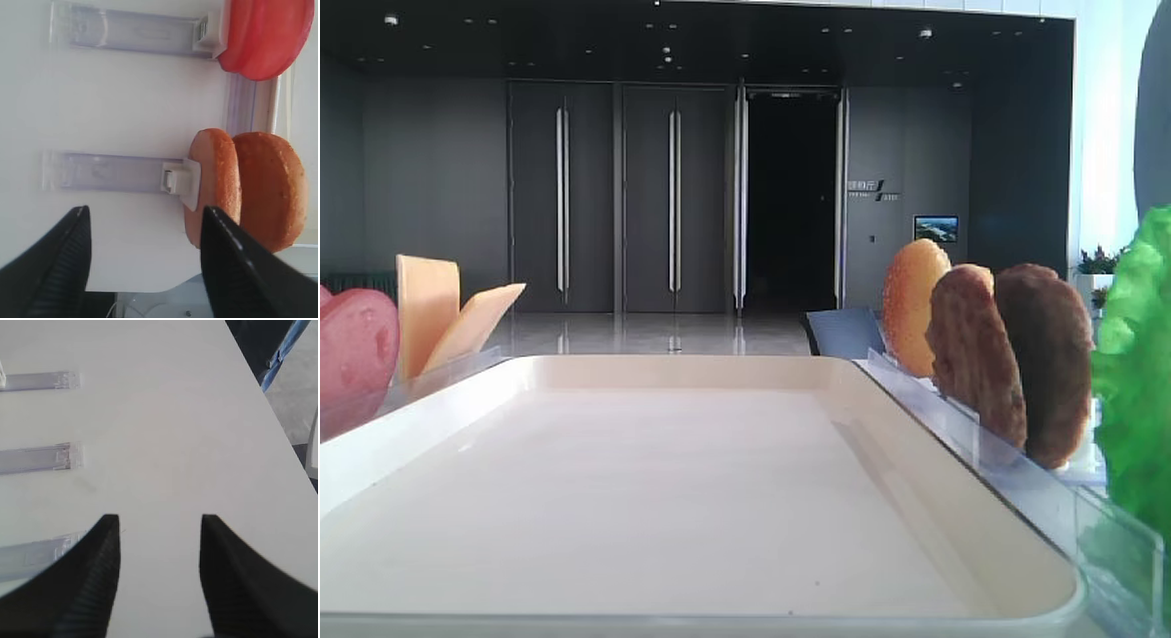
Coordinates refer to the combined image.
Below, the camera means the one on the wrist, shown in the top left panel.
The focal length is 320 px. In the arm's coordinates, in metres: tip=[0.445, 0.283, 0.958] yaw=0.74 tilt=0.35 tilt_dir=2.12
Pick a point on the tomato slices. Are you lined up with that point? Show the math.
Tomato slices: at (266, 33)
Spot straight below the gripper: (130, 169)
Gap right in the picture ≈ 0.096 m
Gap up in the picture ≈ 0.103 m
Picture right, in the arm's axes = (cos(yaw), sin(yaw)) = (cos(0.74), sin(0.74)) = (0.738, 0.674)
Picture up, in the arm's axes = (-sin(yaw), cos(yaw)) = (-0.674, 0.738)
Move = gap right × picture right + gap up × picture up = 0.096 × (0.738, 0.674) + 0.103 × (-0.674, 0.738) = (0.001, 0.141) m
Goal = tip + move = (0.445, 0.283) + (0.001, 0.141) = (0.446, 0.424) m
Distance to move = √(0.001² + 0.141²) = 0.141 m
Lined up (within 0.02 m)? 0.141 ≥ 0.02, so no
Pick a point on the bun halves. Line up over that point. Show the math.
Bun halves: at (256, 193)
Spot straight below the gripper: (130, 169)
Gap right in the picture ≈ 0.091 m
Gap up in the picture ≈ -0.013 m
Picture right, in the arm's axes = (cos(yaw), sin(yaw)) = (cos(0.74), sin(0.74)) = (0.738, 0.674)
Picture up, in the arm's axes = (-sin(yaw), cos(yaw)) = (-0.674, 0.738)
Move = gap right × picture right + gap up × picture up = 0.091 × (0.738, 0.674) + (-0.013) × (-0.674, 0.738) = (0.076, 0.052) m
Goal = tip + move = (0.445, 0.283) + (0.076, 0.052) = (0.521, 0.335) m
Distance to move = √(0.076² + 0.052²) = 0.092 m
Lined up before the move (within 0.02 m)? 0.092 ≥ 0.02, so no
